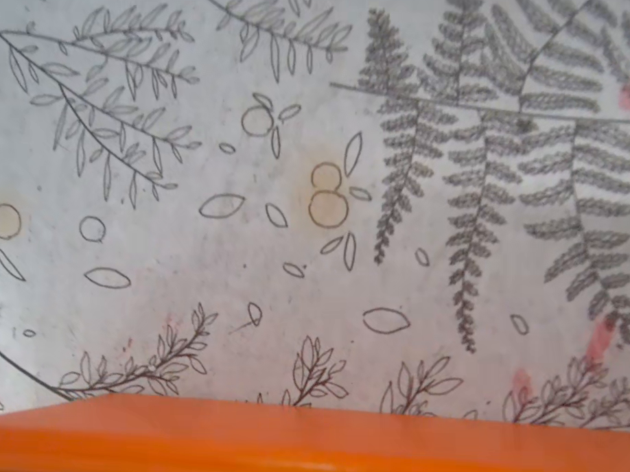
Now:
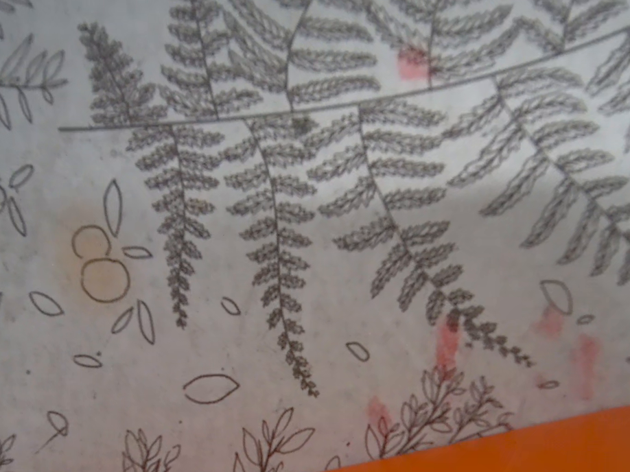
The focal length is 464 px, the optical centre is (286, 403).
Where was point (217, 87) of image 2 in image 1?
[463, 80]
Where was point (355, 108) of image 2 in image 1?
[573, 122]
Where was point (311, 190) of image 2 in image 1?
[518, 179]
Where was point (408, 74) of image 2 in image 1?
[626, 105]
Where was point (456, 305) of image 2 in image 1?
[617, 308]
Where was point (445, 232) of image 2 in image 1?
[624, 244]
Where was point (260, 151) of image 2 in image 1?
[484, 138]
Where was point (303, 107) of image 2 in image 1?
[530, 111]
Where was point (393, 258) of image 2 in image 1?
[572, 254]
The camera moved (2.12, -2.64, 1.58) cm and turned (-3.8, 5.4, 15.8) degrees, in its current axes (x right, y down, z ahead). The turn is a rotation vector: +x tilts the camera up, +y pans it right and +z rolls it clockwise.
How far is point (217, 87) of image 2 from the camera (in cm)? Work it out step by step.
Same point in image 1: (463, 80)
Lens distortion: small, but non-square pixels can throw off triangulation
Depth by eye ~ 8.2 cm
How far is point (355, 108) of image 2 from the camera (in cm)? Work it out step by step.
Same point in image 1: (573, 122)
Lens distortion: small, but non-square pixels can throw off triangulation
Depth by eye ~ 8.3 cm
